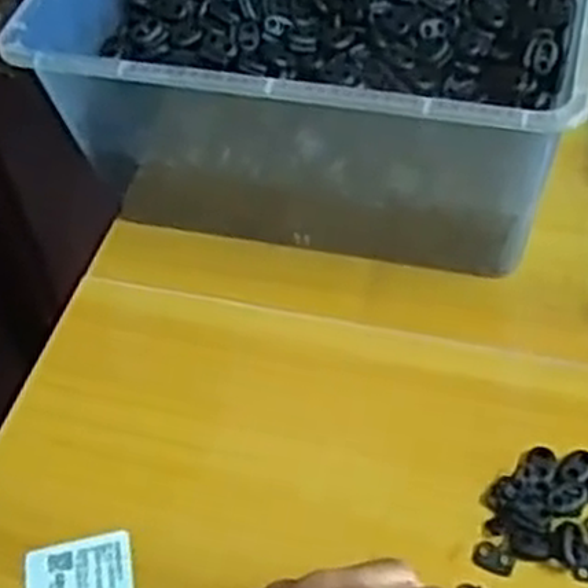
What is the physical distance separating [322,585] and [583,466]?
6.67 inches

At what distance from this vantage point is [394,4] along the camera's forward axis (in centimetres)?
62.7

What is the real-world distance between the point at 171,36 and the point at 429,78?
6.12 inches

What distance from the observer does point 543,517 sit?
49.0 cm

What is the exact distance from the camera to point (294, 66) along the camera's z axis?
60.7 cm

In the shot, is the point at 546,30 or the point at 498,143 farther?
the point at 546,30

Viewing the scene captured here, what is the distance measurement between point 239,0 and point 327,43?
0.198 feet

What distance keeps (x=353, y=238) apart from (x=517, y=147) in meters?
0.115

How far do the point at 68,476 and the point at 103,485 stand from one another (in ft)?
0.062

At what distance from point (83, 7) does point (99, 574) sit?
31.1 centimetres

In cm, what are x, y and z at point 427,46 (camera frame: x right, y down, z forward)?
(7.9, -14.6, 60.6)

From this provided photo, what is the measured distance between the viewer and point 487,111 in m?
0.473

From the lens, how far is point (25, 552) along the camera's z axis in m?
0.512

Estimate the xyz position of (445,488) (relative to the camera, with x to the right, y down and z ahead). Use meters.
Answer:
(0.076, 0.096, 0.525)

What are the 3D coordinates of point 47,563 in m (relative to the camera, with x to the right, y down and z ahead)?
(-0.116, 0.126, 0.507)

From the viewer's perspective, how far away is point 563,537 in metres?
0.481

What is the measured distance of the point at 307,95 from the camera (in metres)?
0.491

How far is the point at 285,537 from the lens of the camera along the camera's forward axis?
0.520 m

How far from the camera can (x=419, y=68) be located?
0.600m
